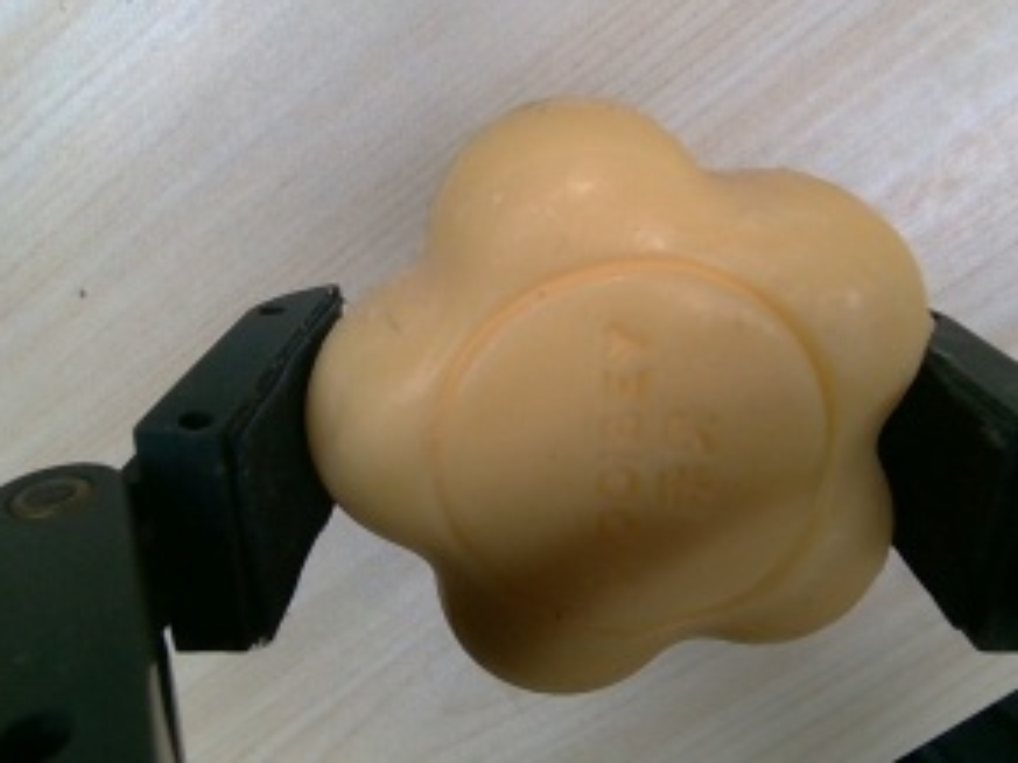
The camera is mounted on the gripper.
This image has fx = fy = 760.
Q1. The soap at (606, 390): how wide? Use centimeters. Number only.
A1. 6.6

Q2. I want to know how far the soap at (606, 390) is from the camera. Use centimeters. Number only.
A2. 7.3

